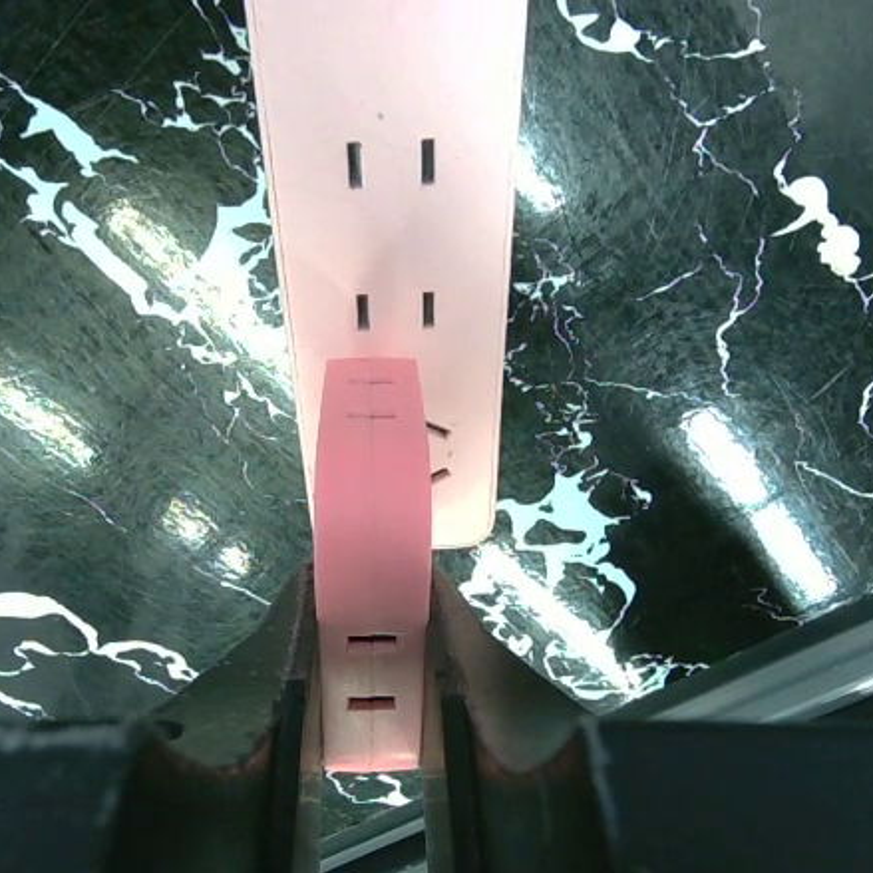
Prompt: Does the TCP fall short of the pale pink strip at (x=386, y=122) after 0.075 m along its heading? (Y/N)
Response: N

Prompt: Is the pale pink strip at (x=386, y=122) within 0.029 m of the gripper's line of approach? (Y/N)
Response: N

